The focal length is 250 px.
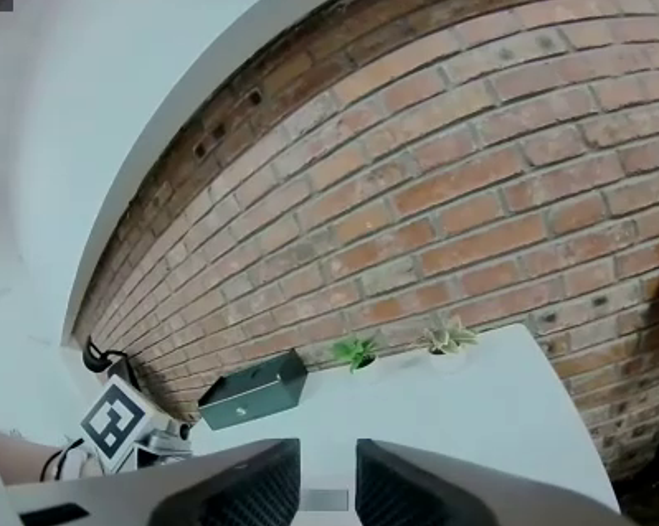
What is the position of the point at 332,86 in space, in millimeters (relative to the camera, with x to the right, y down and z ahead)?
(5, -347, 457)

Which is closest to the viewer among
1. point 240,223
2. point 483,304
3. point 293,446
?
point 293,446

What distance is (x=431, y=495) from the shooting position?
0.164ft

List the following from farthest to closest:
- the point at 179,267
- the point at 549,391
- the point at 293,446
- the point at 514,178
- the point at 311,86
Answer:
the point at 179,267 → the point at 311,86 → the point at 514,178 → the point at 549,391 → the point at 293,446

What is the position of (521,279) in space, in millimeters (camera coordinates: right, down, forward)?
(348, 16, 391)

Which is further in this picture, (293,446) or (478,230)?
(478,230)

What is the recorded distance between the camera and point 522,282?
39.1 cm

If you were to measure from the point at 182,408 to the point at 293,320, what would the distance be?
934 mm

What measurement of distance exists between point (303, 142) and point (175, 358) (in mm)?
930

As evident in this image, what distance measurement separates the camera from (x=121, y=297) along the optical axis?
37.83 inches

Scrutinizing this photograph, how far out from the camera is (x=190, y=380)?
876mm

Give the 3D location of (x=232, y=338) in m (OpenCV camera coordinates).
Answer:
(-0.301, 0.224, 0.707)

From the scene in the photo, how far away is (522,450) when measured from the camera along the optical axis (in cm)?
16.6

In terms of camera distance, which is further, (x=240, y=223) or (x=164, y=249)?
(x=164, y=249)

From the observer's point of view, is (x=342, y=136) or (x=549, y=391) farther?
(x=342, y=136)

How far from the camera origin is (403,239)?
0.46 metres

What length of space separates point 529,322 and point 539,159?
29.6cm

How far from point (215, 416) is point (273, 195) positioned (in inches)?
20.71

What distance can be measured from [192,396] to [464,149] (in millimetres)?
1254

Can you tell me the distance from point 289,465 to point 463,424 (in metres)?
0.27

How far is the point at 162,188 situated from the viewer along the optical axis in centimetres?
68.9

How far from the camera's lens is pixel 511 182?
376mm

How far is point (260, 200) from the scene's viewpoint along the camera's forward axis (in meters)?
0.57
